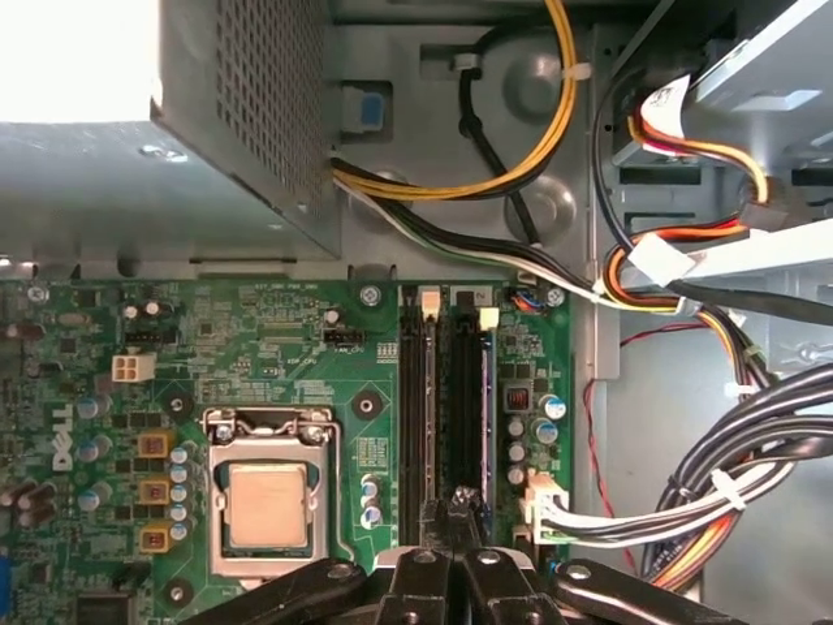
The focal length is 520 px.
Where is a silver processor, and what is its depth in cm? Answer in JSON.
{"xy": [264, 500], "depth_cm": 19.7}
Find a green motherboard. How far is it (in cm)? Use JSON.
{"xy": [326, 431], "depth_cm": 20.0}
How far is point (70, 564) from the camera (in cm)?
20.3
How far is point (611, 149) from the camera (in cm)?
20.5
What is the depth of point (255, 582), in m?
0.199
